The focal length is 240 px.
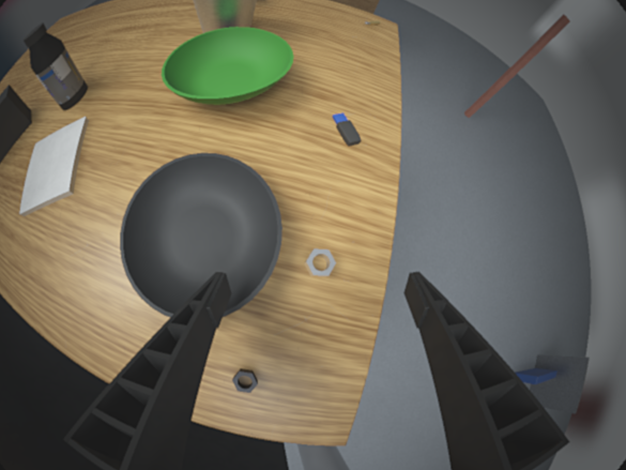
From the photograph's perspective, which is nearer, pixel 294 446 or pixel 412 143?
pixel 294 446

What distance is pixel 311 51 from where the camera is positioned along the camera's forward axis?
0.815 ft

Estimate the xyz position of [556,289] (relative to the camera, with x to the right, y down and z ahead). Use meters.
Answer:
(2.423, 0.539, 1.451)

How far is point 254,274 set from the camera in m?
0.157

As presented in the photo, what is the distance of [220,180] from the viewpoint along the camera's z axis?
0.172 meters

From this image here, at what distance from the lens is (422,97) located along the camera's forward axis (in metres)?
1.546

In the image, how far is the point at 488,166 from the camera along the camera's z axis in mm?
1525

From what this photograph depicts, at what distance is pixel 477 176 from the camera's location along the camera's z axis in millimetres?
1456

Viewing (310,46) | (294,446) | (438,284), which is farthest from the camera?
(438,284)

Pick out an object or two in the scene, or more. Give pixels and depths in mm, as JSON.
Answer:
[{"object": "cup", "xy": [225, 1], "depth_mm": 161}, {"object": "nut", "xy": [325, 257], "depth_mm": 180}, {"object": "tile", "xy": [57, 167], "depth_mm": 142}, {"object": "bowl", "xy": [200, 231], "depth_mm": 167}, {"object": "plug", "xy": [347, 130], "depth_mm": 211}]

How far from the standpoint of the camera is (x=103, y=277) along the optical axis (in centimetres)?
14.3

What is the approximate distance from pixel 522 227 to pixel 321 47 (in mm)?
2133

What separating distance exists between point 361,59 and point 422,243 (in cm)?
111.2

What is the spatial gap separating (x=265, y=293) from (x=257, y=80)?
213 millimetres

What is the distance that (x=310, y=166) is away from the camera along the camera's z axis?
20.3 centimetres

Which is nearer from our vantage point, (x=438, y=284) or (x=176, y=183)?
(x=176, y=183)

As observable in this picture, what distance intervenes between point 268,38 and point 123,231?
9.66 inches

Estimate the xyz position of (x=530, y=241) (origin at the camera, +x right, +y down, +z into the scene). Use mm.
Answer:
(1861, 54, 1460)
